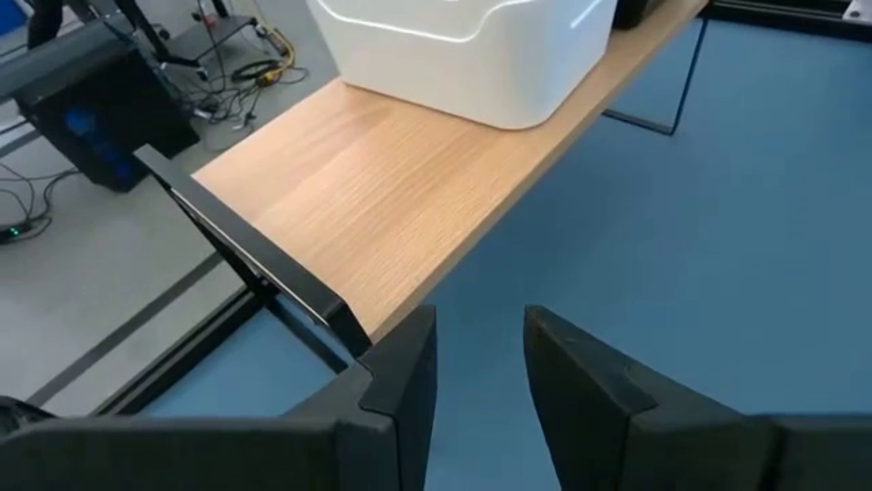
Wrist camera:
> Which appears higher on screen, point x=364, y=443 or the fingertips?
The fingertips
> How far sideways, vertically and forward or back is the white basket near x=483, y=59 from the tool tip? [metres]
Right by 0.013 metres, up by 0.071 metres, forward by 0.164 metres
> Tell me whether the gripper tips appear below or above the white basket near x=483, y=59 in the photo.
Below
